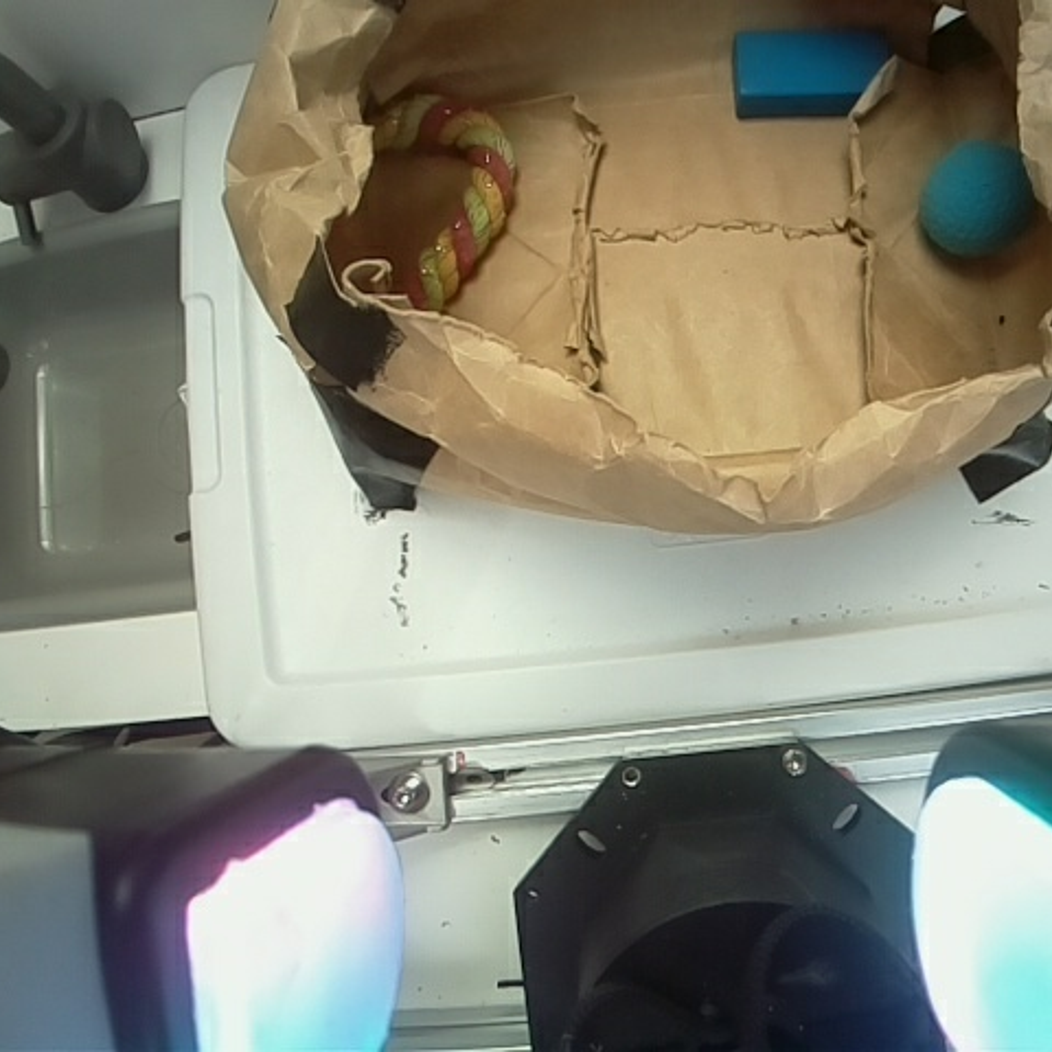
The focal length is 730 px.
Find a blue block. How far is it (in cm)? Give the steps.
Location: (809, 73)
Opposite edges: (735, 74), (877, 74)
Apparent size = 877 - 735 = 142 px
Physical size ~ 5.7 cm
Distance from the camera = focal length * physical size / apparent size = 730 * 5.7 / 142 = 29.3 cm
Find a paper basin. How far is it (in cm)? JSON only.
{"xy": [623, 472], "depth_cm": 16.2}
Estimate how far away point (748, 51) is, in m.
0.280
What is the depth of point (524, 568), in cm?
28.5
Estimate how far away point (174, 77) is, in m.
0.302
